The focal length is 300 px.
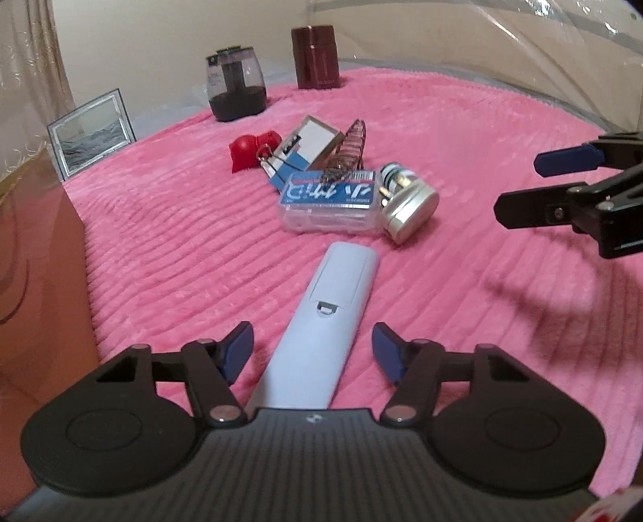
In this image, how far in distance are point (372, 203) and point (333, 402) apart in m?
0.144

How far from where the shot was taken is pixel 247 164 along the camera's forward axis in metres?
0.352

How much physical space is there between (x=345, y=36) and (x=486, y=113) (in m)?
1.078

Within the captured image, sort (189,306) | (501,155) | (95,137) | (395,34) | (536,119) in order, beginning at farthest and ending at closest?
(395,34) > (95,137) > (536,119) > (501,155) > (189,306)

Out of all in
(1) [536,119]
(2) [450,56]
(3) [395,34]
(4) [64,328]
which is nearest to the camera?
(4) [64,328]

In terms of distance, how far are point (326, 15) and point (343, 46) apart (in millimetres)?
222

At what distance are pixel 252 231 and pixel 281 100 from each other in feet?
1.577

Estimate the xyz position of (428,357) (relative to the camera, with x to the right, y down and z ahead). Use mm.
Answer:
(38, 34, 90)

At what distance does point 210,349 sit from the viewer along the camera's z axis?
0.110 m

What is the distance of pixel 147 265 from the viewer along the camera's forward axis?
0.785 ft

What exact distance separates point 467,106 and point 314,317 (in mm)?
572

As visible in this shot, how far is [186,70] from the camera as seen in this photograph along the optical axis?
1049 millimetres

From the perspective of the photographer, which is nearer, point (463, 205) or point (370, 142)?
point (463, 205)

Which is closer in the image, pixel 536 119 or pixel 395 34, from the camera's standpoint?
pixel 536 119

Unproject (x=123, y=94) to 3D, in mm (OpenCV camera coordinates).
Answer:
(-782, -660, 922)

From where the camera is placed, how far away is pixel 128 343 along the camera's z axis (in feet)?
0.580

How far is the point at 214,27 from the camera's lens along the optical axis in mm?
1014

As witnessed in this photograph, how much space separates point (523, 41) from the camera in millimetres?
624

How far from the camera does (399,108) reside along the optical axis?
0.488 meters

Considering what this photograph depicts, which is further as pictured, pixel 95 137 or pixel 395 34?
pixel 395 34

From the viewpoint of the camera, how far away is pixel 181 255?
0.243m

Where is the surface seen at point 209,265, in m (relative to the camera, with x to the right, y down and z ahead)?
(-0.083, 0.008, 0.231)

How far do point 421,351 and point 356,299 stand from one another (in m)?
0.081
